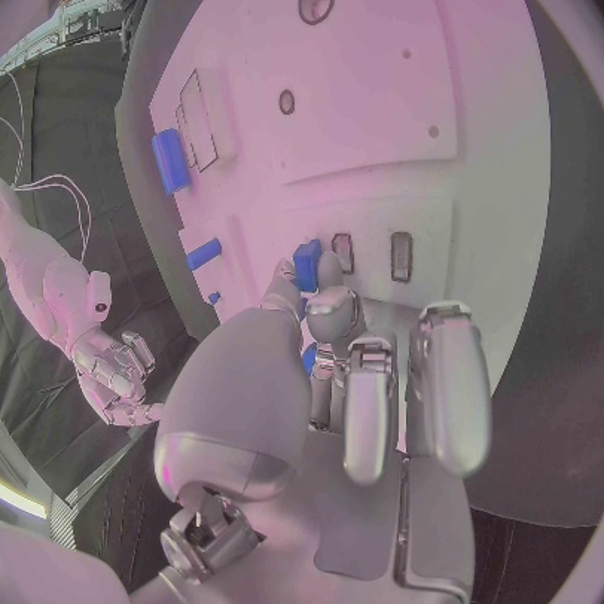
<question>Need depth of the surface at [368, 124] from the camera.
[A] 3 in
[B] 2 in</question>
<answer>A</answer>
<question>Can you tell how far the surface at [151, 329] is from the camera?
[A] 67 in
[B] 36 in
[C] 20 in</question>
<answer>B</answer>
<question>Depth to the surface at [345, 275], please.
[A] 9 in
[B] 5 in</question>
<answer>B</answer>
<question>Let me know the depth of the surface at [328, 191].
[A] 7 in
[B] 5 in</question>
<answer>B</answer>
